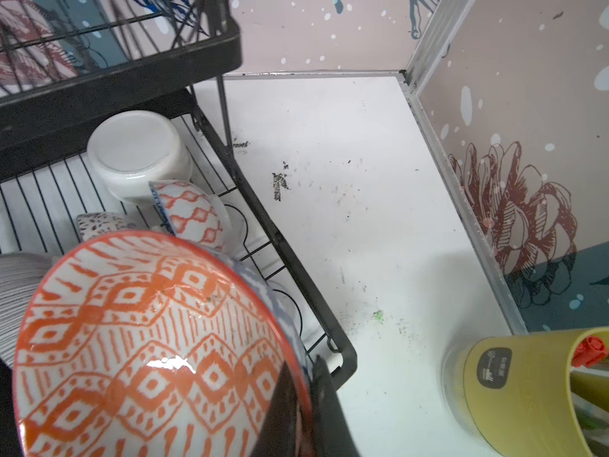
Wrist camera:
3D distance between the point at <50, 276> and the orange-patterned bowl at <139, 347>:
5.2 cm
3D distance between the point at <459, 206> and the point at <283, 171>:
30.3 cm
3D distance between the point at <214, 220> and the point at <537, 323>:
49.1 cm
